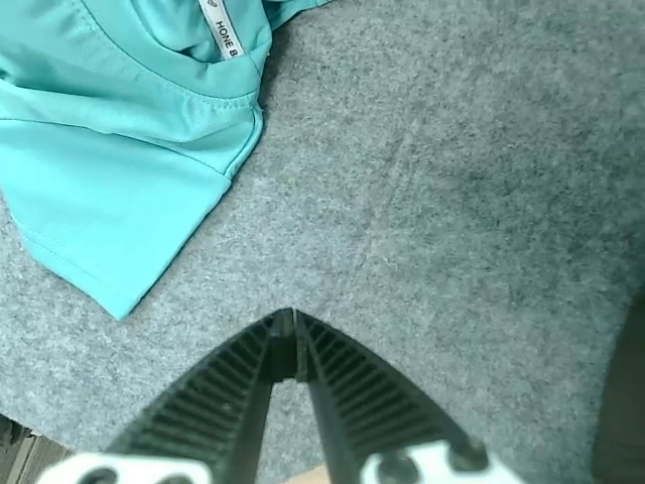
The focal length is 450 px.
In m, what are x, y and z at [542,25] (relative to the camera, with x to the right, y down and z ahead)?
(0.107, -0.105, 0.220)

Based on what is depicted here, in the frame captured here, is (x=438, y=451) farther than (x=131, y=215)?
No

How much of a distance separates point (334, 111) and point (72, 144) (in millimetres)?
140

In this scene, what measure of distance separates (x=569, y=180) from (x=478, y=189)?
4.4 cm

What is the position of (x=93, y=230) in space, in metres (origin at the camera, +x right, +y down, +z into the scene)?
(-0.125, -0.007, 0.252)

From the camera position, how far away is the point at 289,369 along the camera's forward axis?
4.82 inches

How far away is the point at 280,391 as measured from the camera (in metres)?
0.255

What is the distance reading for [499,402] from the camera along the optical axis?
23.8cm

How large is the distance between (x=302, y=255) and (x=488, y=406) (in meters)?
0.125

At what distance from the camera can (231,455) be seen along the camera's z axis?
0.081 metres

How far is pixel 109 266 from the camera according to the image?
9.99 inches

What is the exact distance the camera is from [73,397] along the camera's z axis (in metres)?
0.271

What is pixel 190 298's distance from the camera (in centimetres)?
25.6

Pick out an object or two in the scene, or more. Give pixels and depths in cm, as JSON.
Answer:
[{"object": "teal shirt", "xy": [111, 131], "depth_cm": 23.5}]

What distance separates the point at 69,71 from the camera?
22.9cm

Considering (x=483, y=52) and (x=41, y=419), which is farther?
(x=41, y=419)

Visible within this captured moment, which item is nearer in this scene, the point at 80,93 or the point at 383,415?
the point at 383,415

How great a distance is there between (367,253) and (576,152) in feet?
0.374
